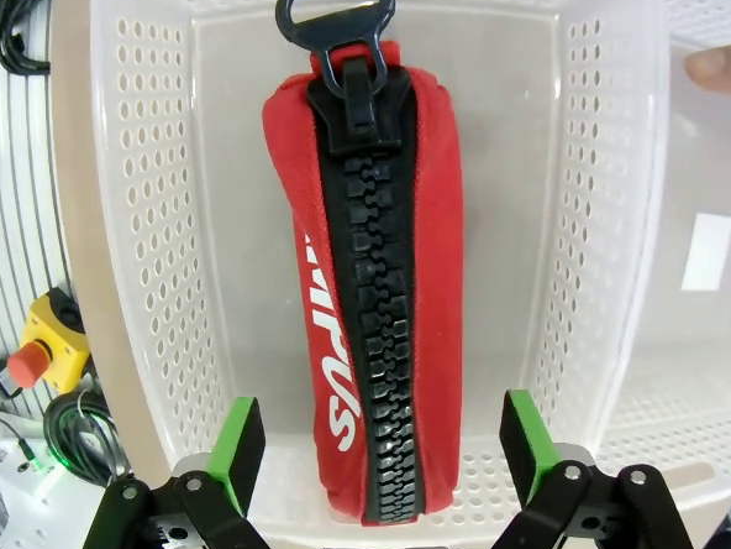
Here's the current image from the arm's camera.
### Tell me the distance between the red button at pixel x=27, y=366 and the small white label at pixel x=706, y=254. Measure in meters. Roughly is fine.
about 0.55 m

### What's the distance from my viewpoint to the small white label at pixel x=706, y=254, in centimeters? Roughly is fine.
about 22 cm

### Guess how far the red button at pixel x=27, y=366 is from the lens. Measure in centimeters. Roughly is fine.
about 33 cm

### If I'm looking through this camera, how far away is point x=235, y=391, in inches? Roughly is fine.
about 11 in

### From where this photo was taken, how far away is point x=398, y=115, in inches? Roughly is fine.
about 5 in

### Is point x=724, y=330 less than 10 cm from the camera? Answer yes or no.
no

